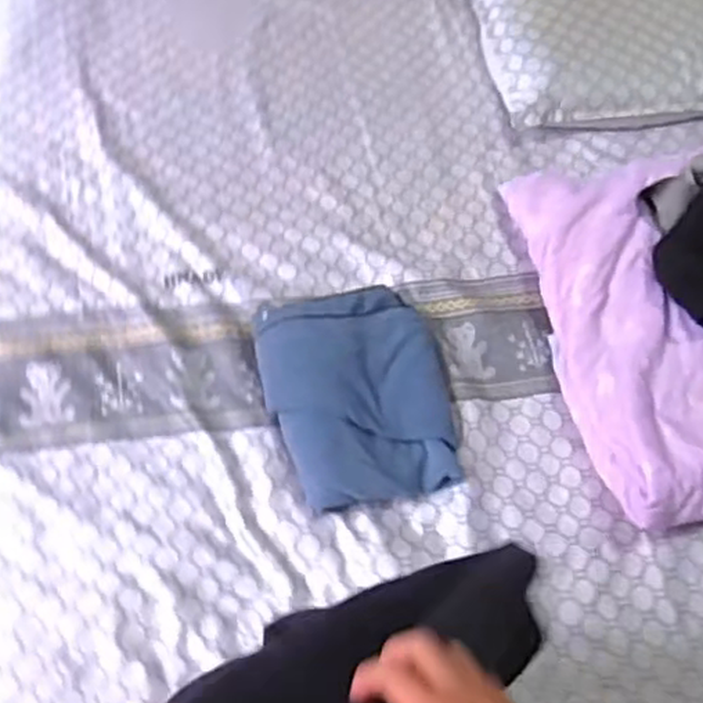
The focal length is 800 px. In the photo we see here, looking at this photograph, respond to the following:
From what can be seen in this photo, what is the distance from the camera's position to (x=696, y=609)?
106.5cm

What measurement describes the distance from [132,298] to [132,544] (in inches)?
14.84

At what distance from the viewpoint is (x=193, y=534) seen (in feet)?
3.403

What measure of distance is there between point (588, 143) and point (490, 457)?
0.650 metres

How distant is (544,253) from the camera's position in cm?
125.0

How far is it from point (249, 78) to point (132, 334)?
1.842 ft

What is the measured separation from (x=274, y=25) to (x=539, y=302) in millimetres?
745

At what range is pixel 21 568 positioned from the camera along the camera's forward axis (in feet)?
3.261

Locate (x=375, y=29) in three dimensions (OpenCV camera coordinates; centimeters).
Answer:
(4.3, -62.5, 154.1)

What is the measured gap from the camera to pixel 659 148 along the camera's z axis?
1471mm

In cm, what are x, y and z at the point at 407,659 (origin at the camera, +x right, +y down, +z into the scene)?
(3.2, 18.5, 49.4)

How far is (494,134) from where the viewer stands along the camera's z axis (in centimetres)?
144.0

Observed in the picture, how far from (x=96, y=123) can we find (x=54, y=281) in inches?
12.54

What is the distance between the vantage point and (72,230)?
1.242m

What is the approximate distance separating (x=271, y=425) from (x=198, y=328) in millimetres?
198

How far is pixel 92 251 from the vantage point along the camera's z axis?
4.034ft

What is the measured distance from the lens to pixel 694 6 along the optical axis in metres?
1.483

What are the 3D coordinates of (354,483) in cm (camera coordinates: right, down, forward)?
(0.2, 17.4, 107.9)

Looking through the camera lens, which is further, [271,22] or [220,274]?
[271,22]
